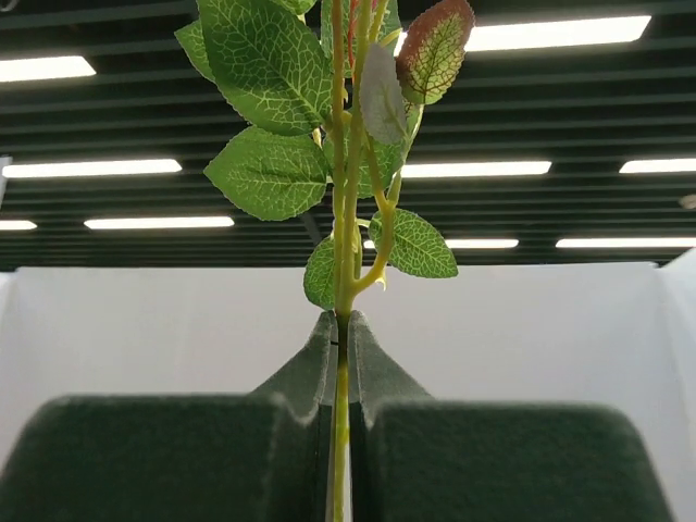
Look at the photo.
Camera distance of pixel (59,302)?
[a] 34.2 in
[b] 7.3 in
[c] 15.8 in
a
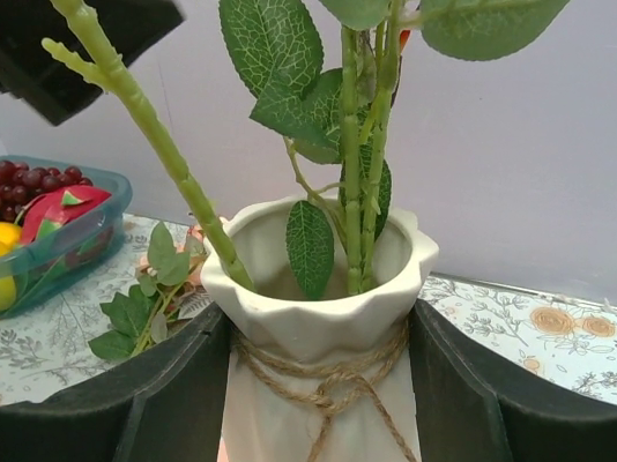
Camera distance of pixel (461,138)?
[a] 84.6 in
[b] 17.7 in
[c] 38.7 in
b
